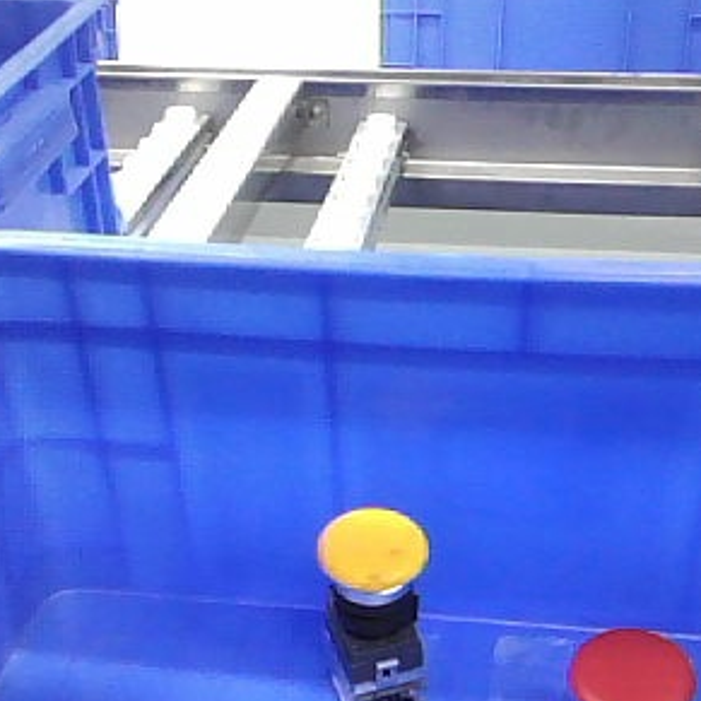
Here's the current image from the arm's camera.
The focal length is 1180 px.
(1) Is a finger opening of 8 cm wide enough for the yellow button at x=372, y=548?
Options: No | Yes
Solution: Yes
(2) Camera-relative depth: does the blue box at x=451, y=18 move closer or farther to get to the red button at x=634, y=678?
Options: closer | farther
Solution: closer
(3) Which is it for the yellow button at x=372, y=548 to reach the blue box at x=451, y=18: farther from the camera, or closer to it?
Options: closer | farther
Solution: farther
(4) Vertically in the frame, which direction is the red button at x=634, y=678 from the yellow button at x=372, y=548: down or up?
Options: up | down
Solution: down
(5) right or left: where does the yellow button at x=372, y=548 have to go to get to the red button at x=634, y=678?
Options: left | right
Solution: right
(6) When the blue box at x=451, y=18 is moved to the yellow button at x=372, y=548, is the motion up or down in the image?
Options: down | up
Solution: down
